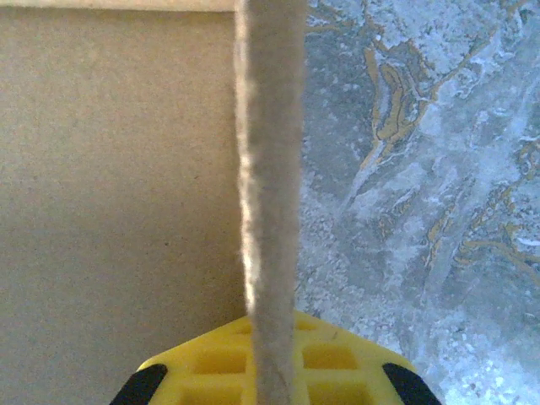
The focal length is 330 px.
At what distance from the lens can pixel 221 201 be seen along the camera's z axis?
9.3 centimetres

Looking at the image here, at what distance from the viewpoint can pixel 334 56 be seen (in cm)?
9.5

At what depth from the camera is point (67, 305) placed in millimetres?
92

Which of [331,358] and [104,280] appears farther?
[104,280]

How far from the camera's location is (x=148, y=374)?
0.199 feet

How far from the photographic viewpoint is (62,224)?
0.292ft

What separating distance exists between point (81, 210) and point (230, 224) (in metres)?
0.041

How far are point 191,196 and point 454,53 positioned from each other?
89mm

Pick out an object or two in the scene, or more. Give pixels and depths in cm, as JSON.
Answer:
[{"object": "floor panel", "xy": [118, 169], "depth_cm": 8.8}]

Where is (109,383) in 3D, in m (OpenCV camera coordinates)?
(-0.048, 0.054, 0.097)

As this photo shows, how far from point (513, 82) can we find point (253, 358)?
4.39 inches

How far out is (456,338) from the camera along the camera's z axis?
0.366 ft

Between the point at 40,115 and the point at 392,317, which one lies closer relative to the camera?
the point at 40,115

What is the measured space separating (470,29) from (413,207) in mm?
56

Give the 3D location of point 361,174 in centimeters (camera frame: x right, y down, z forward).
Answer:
(2.7, -0.9, 10.0)

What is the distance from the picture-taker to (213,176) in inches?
3.62

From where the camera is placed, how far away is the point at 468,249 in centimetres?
10.8
